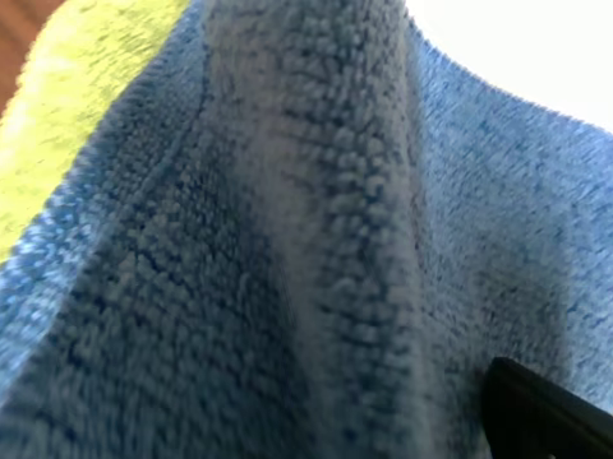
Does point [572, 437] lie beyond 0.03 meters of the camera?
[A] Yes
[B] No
[A]
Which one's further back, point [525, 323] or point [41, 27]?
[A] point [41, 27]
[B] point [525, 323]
[A]
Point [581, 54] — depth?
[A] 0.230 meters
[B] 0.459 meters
[A]
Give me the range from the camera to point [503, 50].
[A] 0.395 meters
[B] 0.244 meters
[B]
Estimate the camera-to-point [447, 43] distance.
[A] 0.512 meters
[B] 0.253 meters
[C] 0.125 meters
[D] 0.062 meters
[B]
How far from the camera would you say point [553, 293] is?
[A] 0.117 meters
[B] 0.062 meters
[A]
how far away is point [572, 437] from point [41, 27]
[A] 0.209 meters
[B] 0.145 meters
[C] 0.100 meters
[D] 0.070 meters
[A]
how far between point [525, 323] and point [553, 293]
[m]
0.013 meters
